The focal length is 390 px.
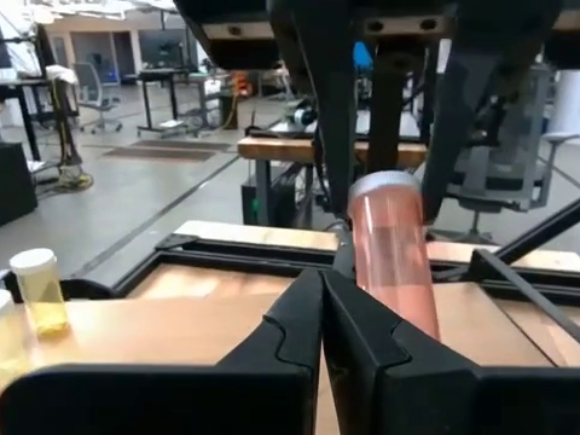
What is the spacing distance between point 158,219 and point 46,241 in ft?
2.55

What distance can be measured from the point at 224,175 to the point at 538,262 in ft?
11.87

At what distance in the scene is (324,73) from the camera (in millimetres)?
151

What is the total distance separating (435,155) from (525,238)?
458 millimetres

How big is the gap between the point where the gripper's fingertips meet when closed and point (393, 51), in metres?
0.13

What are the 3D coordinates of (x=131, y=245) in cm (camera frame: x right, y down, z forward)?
(-107.9, 19.4, 265.0)

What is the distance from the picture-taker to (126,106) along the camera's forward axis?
6.00m

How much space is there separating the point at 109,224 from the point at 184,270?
8.626ft

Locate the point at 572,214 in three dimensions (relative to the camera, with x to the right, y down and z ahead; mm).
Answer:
(361, -4, 494)

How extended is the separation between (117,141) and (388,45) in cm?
593.7

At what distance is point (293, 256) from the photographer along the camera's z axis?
680 millimetres

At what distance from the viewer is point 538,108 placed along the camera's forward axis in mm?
1622

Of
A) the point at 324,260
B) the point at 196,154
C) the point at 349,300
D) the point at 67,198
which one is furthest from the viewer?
the point at 196,154

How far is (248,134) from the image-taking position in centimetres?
179.1

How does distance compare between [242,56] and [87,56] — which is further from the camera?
[87,56]

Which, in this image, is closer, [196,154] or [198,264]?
[198,264]

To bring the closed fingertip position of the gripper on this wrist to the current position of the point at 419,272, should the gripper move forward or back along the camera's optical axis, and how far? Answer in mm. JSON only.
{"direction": "forward", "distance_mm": 31}

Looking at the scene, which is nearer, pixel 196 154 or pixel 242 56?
pixel 242 56

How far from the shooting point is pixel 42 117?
14.559ft

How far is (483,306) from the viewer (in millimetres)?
313

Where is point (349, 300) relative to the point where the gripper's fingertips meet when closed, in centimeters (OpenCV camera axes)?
(0.2, -0.2, -2.7)

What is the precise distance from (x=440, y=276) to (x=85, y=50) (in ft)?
19.62

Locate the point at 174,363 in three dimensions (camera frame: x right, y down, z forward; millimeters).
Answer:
(-77, 98, 260)

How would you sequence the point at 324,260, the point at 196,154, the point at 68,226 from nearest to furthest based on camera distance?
the point at 324,260, the point at 68,226, the point at 196,154

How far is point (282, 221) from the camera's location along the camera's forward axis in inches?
84.68

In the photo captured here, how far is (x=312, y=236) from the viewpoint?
766 millimetres

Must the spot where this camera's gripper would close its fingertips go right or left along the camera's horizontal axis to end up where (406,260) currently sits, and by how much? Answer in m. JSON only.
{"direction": "right", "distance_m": 0.032}
